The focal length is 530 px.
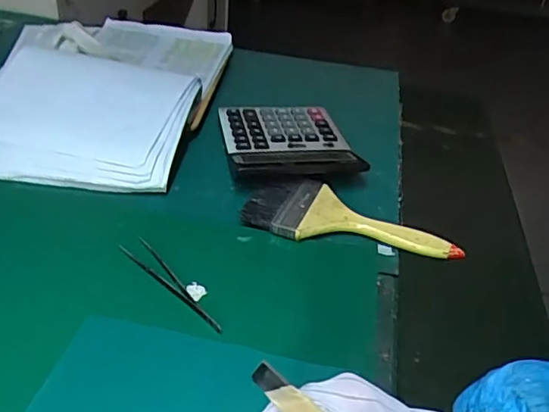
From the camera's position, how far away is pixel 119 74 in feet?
2.091

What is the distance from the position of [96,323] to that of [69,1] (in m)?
0.795

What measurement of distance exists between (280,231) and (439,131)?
207.2cm

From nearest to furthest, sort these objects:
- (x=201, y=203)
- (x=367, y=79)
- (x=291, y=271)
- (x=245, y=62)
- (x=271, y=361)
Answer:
1. (x=271, y=361)
2. (x=291, y=271)
3. (x=201, y=203)
4. (x=367, y=79)
5. (x=245, y=62)

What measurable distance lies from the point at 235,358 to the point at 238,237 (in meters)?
0.137

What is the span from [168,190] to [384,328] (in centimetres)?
26.2

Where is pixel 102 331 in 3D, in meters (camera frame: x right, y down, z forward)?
(-0.133, 0.097, 0.412)

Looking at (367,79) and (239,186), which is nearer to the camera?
(239,186)

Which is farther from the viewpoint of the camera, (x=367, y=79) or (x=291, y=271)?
(x=367, y=79)

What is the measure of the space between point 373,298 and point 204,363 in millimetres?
158

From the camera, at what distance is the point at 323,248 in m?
0.513

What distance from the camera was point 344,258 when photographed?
0.507m

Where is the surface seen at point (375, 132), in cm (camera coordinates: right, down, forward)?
(17.2, -12.4, 90.8)

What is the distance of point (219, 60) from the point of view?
0.811 m

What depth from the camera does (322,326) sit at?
430mm

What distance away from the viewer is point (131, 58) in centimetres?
78.8

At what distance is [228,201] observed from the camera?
554mm

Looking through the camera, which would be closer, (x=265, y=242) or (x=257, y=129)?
(x=265, y=242)

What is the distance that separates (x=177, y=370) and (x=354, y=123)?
608 mm

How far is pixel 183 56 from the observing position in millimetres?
824

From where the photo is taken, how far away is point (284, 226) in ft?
1.674

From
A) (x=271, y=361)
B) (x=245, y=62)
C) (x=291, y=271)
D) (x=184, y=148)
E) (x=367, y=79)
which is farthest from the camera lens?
(x=245, y=62)

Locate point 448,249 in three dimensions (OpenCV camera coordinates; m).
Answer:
(0.165, 0.041, 0.505)
